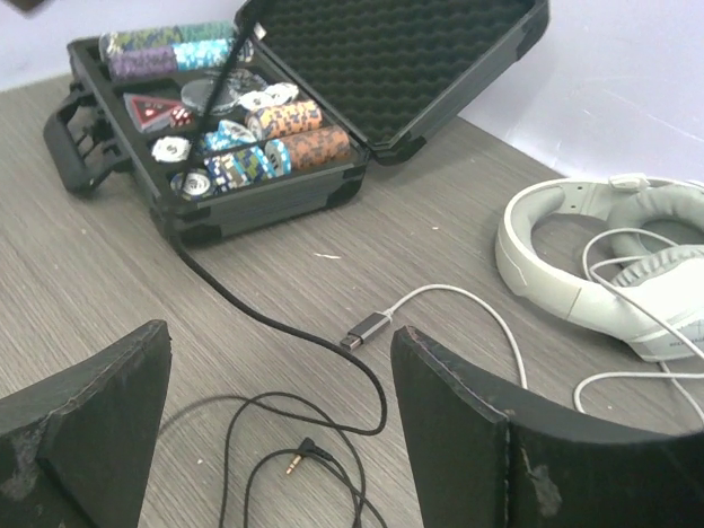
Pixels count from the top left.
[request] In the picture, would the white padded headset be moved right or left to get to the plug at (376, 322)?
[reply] left
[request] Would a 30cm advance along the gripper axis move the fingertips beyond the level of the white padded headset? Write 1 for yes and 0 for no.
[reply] 1
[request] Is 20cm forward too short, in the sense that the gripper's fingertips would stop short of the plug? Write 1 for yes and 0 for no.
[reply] 0
